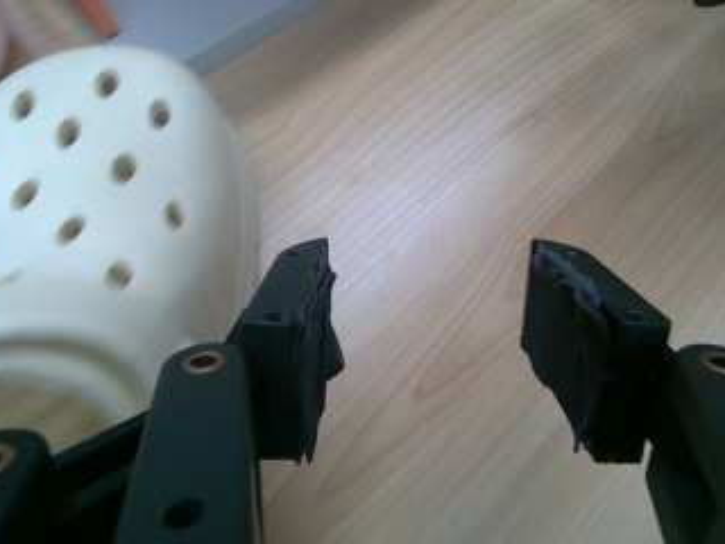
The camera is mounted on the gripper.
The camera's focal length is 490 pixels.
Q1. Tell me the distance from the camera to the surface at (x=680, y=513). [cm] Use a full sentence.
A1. The estimated depth of the surface at (x=680, y=513) from the camera is 6.4 cm.

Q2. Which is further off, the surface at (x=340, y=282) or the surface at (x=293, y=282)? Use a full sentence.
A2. Given the surface at (x=340, y=282) and the surface at (x=293, y=282), the farther one from the lens is the surface at (x=340, y=282).

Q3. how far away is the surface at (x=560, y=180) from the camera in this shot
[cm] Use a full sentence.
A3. The distance between the lens and the surface at (x=560, y=180) is 23.4 cm.

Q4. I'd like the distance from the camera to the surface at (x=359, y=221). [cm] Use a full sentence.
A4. The picture puts the surface at (x=359, y=221) at a depth of 21.5 cm.

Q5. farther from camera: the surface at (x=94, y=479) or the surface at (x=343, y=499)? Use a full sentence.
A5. Checking the surface at (x=94, y=479) against the surface at (x=343, y=499), the farther from the camera turns out to be the surface at (x=343, y=499).

